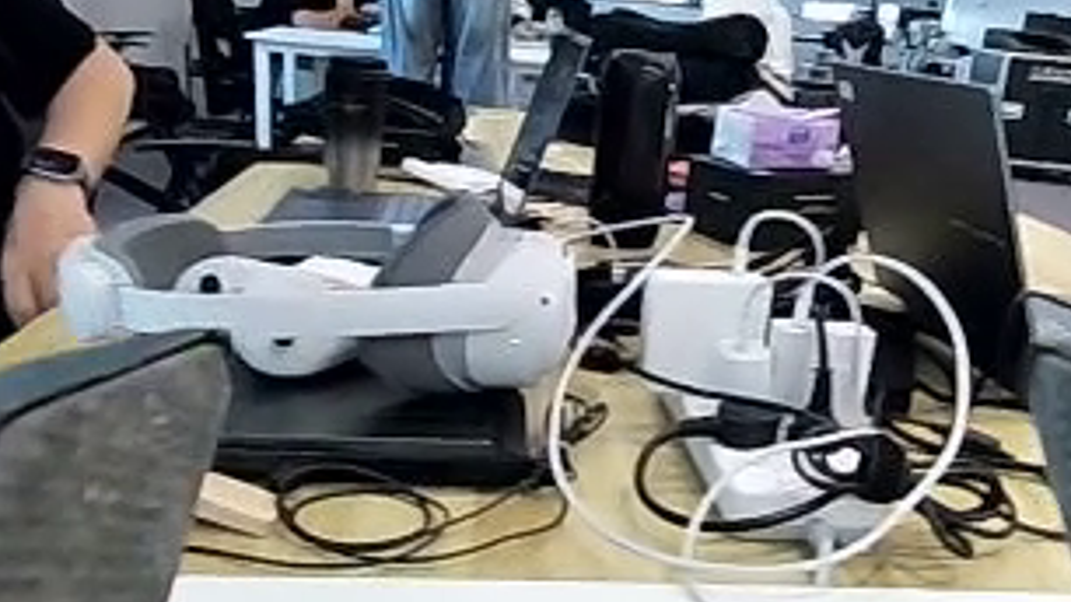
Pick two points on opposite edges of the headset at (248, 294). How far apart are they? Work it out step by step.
Actual size ≈ 27.9 cm
Edge pixels: (61, 294), (575, 294)
Size in the image = 575 - 61 = 514 px
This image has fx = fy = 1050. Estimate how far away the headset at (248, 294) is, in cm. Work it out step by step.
Depth = focal length · actual size / size in the image = 1050 · 27.9 / 514 = 57.0 cm
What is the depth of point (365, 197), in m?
1.32
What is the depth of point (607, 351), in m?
0.77
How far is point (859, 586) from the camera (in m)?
0.53
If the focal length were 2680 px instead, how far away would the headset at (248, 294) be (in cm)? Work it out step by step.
Depth = focal length · actual size / size in the image = 2680 · 27.9 / 514 = 145.5 cm
